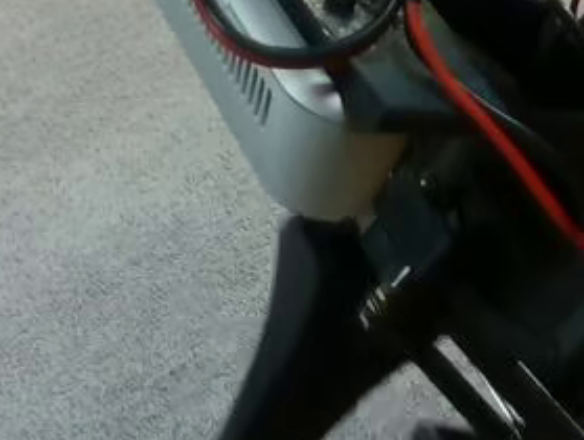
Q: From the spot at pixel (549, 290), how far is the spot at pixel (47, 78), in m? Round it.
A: 0.41 m.
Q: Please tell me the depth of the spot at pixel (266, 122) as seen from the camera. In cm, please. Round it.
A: 22 cm.
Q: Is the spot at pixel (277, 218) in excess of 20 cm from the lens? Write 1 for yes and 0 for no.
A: 1
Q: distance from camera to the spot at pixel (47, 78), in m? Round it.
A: 0.61 m.
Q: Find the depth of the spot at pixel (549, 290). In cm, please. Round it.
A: 24 cm.
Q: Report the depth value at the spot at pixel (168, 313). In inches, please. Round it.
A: 19 in.
